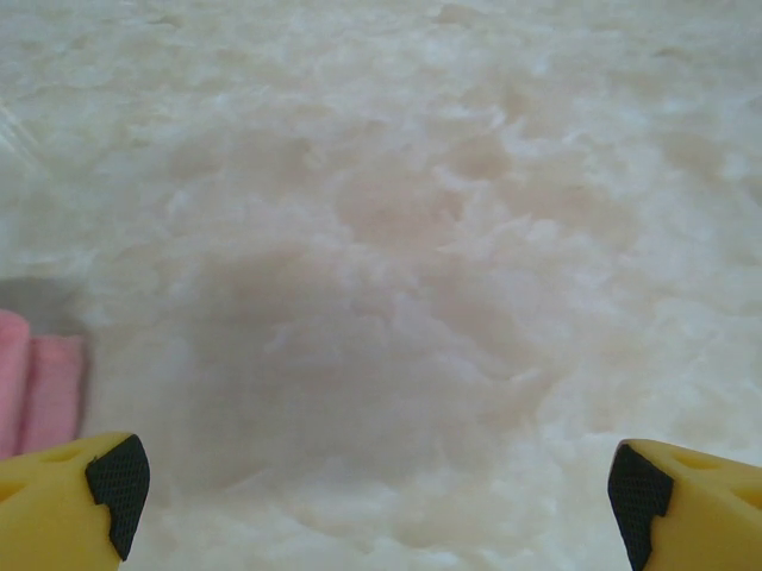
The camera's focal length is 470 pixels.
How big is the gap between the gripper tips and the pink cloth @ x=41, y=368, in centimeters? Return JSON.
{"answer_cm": 17.6}
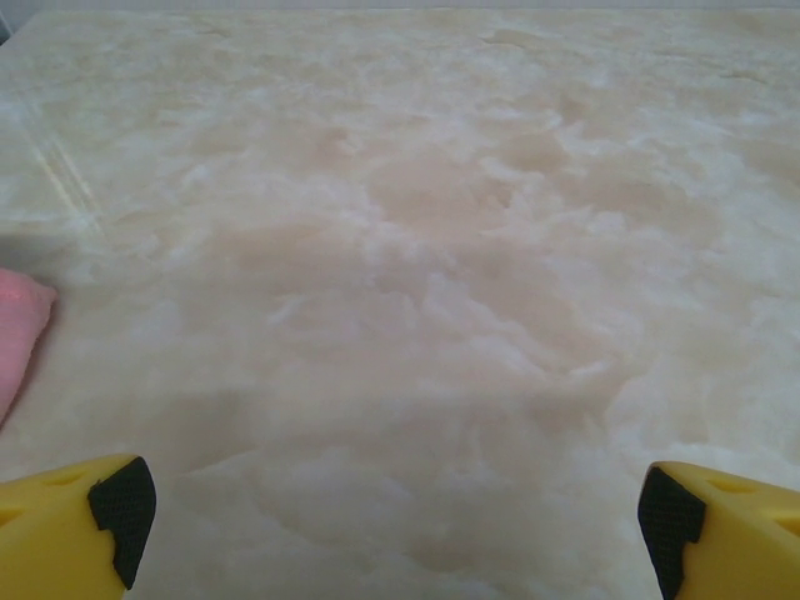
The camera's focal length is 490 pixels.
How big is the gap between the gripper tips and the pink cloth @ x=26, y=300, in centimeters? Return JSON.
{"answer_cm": 16.2}
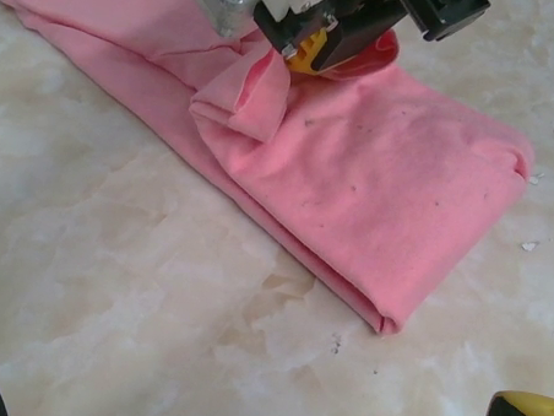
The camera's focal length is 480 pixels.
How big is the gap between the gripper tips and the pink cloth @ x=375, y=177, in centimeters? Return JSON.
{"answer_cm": 18.0}
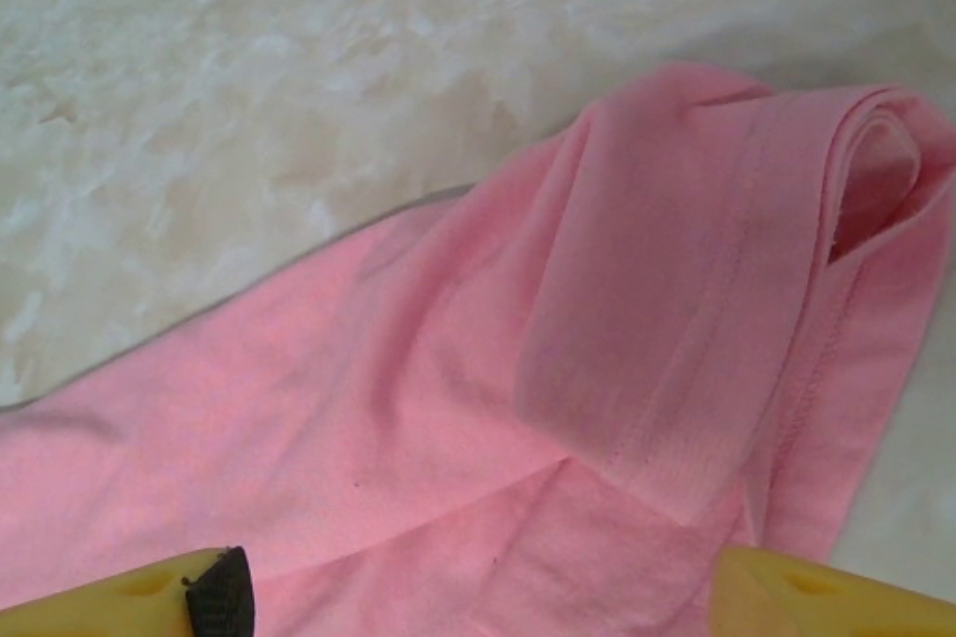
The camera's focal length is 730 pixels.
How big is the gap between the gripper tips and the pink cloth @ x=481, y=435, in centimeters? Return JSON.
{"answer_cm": 10.4}
